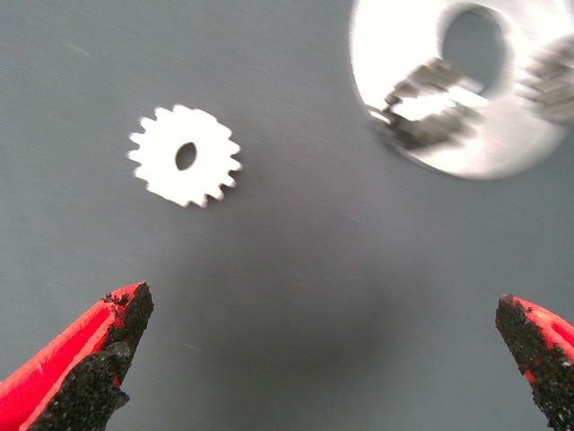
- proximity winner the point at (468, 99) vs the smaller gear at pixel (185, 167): the smaller gear at pixel (185, 167)
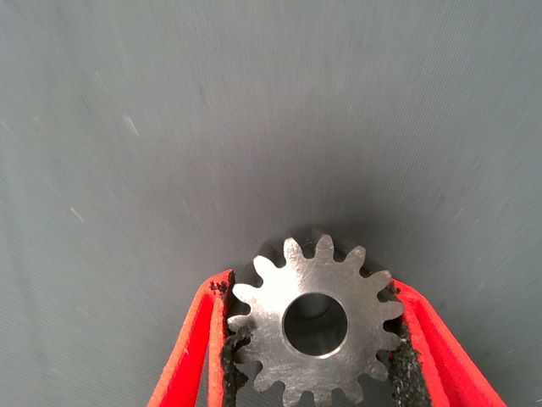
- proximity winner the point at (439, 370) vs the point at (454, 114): the point at (439, 370)
